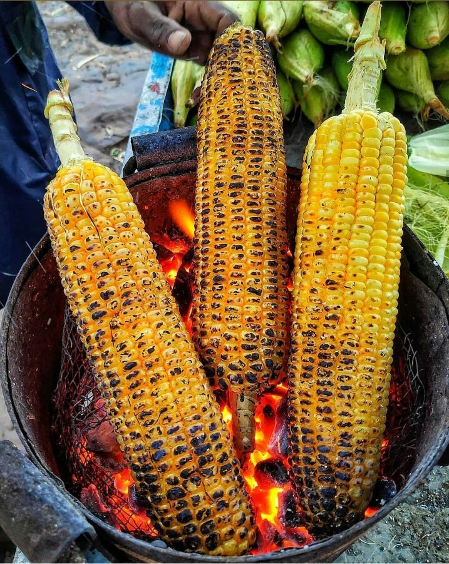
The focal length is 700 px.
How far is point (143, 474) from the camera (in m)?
0.340
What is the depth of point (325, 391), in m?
0.347
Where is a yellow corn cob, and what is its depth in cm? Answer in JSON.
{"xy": [142, 355], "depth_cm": 34.6}
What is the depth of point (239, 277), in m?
0.374
